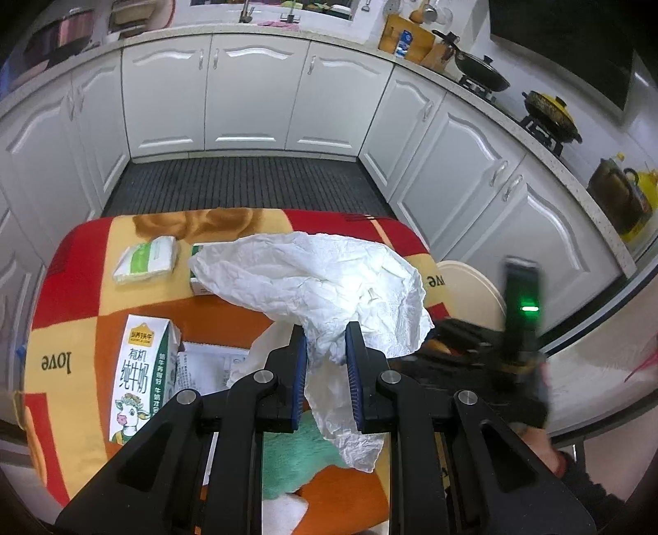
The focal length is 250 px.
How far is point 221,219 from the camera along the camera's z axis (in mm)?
312

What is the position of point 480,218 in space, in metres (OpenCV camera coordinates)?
(0.534, -0.175, 0.743)

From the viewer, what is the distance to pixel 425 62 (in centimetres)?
112.5

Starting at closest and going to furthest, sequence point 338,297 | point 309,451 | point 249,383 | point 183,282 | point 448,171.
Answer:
1. point 249,383
2. point 338,297
3. point 309,451
4. point 183,282
5. point 448,171

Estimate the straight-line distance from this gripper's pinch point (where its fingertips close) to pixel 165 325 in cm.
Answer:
14.4

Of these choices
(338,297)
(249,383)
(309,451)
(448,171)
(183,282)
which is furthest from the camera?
(448,171)

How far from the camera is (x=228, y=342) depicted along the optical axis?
0.741 feet

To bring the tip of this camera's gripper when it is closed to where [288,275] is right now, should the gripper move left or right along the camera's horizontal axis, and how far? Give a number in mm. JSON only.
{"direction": "left", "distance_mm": 18}

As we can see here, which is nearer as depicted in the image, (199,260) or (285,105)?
(199,260)

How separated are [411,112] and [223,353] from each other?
1.224 meters

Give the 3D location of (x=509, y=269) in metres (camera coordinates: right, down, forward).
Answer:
(0.108, 0.000, 0.121)

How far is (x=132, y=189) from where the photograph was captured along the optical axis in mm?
943

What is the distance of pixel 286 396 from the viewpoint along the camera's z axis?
0.072 metres

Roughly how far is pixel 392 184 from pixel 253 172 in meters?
0.721

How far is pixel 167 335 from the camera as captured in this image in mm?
177

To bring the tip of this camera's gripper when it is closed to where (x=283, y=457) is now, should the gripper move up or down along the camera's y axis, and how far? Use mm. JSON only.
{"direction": "down", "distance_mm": 97}

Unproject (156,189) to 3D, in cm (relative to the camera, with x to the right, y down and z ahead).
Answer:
(-82.8, -39.0, 98.9)

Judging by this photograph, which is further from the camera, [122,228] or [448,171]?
[448,171]

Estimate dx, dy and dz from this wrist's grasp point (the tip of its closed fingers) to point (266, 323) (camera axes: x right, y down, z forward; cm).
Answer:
(-6.0, 2.0, 11.9)

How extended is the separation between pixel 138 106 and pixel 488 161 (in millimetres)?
1550

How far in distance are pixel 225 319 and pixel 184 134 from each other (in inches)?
50.68

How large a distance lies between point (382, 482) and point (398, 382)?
198 mm

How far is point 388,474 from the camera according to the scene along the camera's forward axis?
181 mm

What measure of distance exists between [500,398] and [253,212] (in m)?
0.343

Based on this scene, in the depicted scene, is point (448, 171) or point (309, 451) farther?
point (448, 171)

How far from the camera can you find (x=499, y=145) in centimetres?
60.4

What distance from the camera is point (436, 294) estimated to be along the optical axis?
1.098ft
